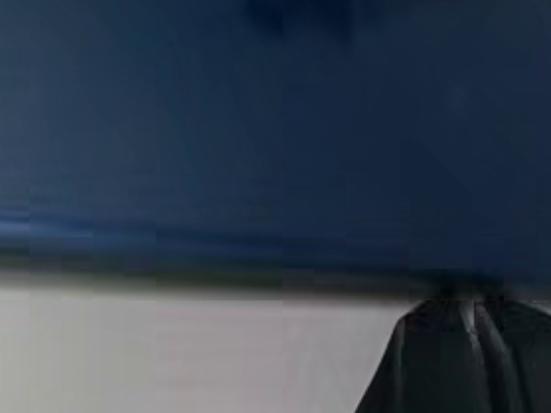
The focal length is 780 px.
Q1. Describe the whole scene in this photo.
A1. A blurry dark blue surface fills the upper part of the view, with a pale, plain area below it. A black, ridged shape that looks like part of the gripper rises from the bottom right corner.

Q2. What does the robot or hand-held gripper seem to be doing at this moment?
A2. It seems to be held very close to a large surface, but the exact task can't be told from this view.

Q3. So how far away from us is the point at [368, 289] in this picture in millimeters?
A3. 98 millimetres

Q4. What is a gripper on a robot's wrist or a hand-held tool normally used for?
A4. It is normally used for grasping, holding and moving objects.

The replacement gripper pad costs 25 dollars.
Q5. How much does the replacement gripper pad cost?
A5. The replacement gripper pad costs 25 dollars.

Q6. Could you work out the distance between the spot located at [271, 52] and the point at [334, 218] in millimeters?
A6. 23 millimetres

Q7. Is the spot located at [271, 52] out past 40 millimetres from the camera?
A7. Yes

